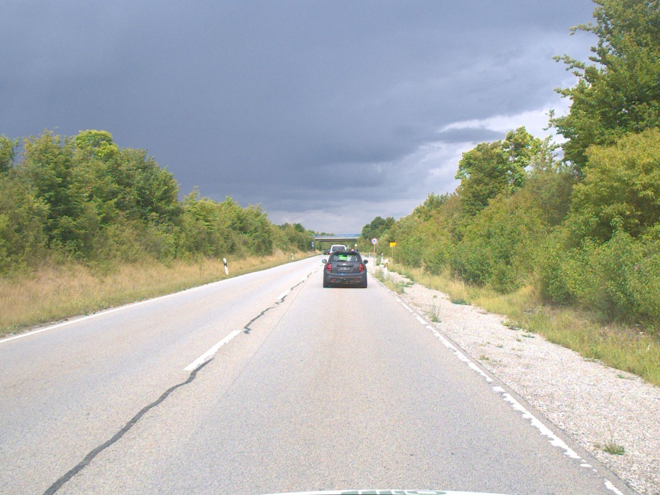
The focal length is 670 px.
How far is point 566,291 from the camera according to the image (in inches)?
636

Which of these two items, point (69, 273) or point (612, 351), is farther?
point (69, 273)

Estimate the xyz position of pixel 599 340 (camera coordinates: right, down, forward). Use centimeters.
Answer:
(491, 162, 1193)

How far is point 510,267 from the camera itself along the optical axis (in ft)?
71.5

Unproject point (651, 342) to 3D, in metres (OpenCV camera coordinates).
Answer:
(5.38, 1.52, 10.92)

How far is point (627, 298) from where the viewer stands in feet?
40.8

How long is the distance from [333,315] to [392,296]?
673 cm

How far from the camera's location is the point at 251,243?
77125 millimetres

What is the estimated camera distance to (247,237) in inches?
3027

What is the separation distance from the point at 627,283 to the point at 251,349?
7.35 m

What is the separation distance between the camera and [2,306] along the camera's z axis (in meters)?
17.5

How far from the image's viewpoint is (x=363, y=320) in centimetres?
1455

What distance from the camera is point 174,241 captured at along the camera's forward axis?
42.3 m

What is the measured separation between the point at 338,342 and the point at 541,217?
1910cm

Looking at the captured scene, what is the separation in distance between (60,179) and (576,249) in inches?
791

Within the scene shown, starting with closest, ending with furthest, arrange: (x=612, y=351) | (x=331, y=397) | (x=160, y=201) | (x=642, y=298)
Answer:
(x=331, y=397), (x=612, y=351), (x=642, y=298), (x=160, y=201)

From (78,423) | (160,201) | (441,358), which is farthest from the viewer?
(160,201)

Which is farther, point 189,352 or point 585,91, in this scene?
point 585,91

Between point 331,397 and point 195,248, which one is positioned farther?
point 195,248

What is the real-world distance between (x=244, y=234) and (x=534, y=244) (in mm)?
57171

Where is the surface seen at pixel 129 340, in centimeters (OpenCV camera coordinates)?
(-334, 148, 1126)

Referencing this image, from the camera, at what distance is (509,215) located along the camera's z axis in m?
27.7

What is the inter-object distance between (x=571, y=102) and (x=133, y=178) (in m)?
24.5
